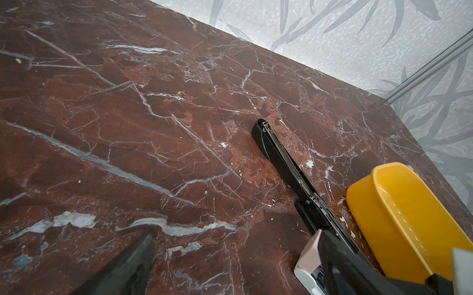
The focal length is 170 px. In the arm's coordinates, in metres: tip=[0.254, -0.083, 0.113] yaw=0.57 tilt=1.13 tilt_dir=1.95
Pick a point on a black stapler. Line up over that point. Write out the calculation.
Black stapler: pixel (281, 158)
Spot straight below the gripper: (195, 257)
Offset right in the image ≈ 0.113 m
Offset up in the image ≈ 0.124 m
Image right, in the arm's axes = (cos(yaw), sin(yaw)) = (cos(0.57), sin(0.57)) = (0.842, 0.540)
Image up, in the arm's axes = (-sin(yaw), cos(yaw)) = (-0.540, 0.842)
Move = offset right · image right + offset up · image up = 0.113 · (0.842, 0.540) + 0.124 · (-0.540, 0.842) = (0.028, 0.165) m
Goal = tip + move = (0.254, -0.083) + (0.028, 0.165) = (0.282, 0.082) m
Distance to move = √(0.028² + 0.165²) = 0.167 m
Lined up to begin with (within 0.02 m)? 0.167 ≥ 0.02, so no
